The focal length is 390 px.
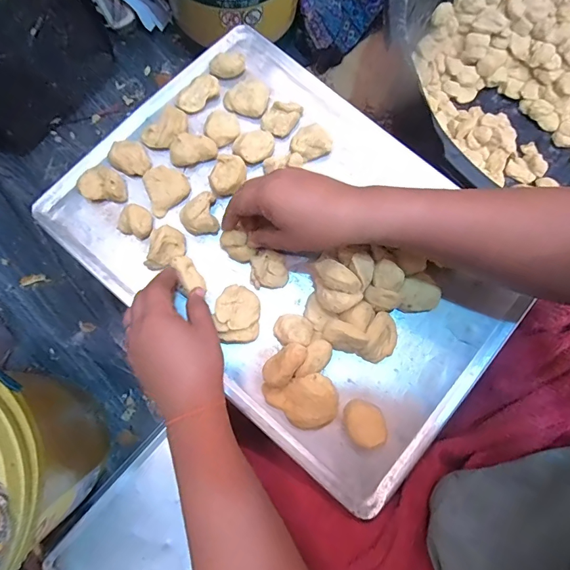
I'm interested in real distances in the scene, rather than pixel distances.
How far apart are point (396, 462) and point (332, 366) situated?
0.106 meters

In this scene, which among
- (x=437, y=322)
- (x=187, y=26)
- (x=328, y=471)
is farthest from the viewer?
(x=187, y=26)

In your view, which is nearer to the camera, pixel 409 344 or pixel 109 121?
pixel 409 344

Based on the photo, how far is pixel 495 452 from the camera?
1.213 ft

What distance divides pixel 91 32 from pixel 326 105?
20.63 inches

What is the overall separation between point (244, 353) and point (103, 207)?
0.212 meters

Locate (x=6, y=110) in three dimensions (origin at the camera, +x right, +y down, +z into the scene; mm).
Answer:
(-472, -296, 654)

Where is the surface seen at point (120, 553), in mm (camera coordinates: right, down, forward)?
(-257, 419, 603)

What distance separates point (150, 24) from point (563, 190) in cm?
83.2

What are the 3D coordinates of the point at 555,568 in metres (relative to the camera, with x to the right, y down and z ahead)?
(0.178, 0.187, 0.254)

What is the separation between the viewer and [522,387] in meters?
0.391

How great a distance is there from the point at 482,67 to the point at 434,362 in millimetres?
713

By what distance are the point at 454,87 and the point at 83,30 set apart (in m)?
0.720

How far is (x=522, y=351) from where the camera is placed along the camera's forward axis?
397 mm

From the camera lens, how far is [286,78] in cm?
45.3

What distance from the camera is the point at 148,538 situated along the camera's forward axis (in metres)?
0.610

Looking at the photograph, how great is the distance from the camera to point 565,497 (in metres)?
0.295

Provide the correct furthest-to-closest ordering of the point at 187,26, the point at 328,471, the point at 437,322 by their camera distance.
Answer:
the point at 187,26
the point at 437,322
the point at 328,471

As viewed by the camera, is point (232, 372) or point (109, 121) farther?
point (109, 121)

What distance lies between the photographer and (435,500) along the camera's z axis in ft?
1.137

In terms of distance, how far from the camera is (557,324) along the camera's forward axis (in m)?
0.394

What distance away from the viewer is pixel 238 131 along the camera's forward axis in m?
0.426

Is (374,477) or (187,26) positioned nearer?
(374,477)
